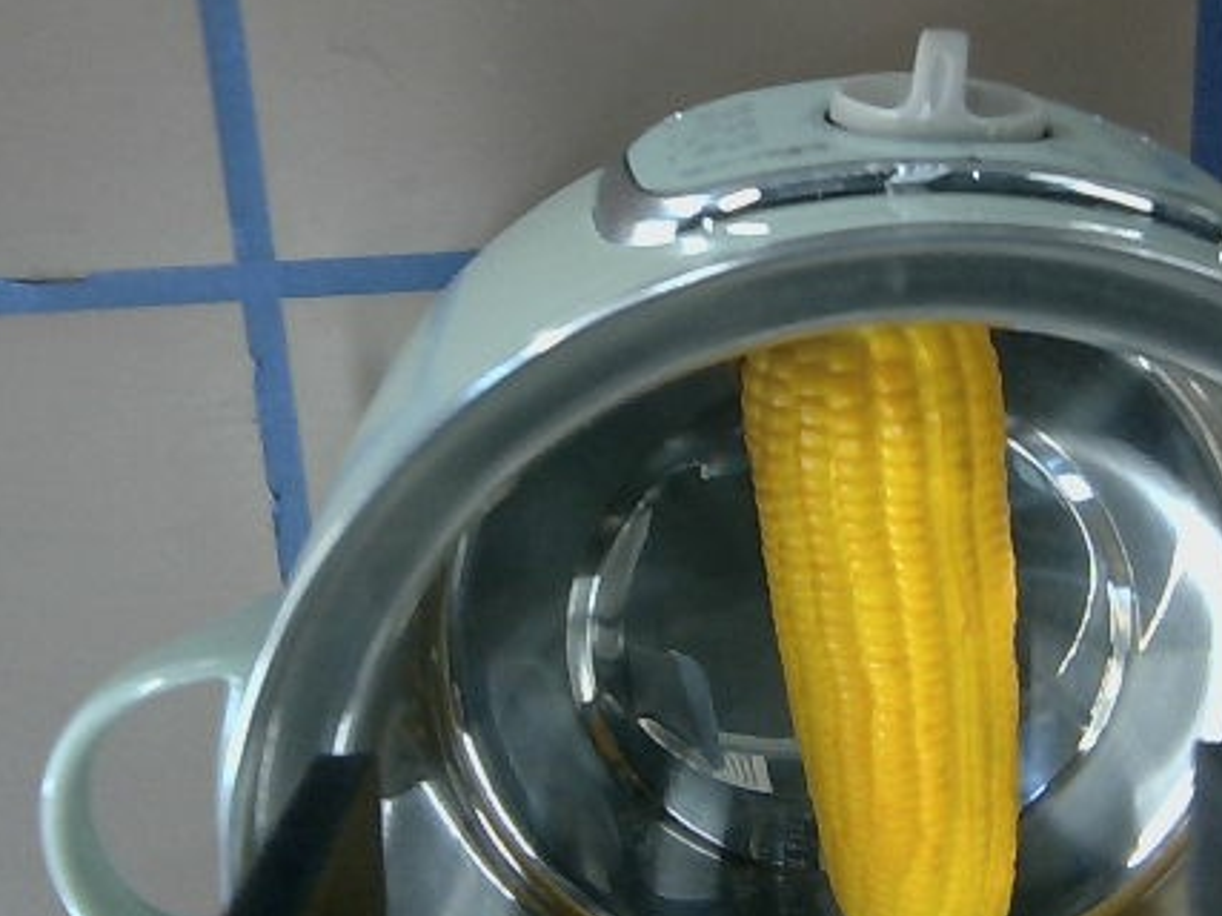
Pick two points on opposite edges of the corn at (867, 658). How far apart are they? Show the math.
True size ~ 4.4 cm
Opposite edges: (782, 665), (1013, 647)
Size in the image = sqrt((1013 - 782)**2 + (665 - 647)**2) = 232 px
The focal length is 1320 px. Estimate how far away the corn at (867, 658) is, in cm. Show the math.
Depth = focal length * true size / size in the image = 1320 * 4.4 / 232 = 25.0 cm
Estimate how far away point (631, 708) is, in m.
0.306
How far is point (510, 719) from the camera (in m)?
0.288
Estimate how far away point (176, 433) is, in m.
0.332
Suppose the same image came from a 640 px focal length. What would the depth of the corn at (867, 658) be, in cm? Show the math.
Depth = focal length * true size / size in the image = 640 * 4.4 / 232 = 12.1 cm
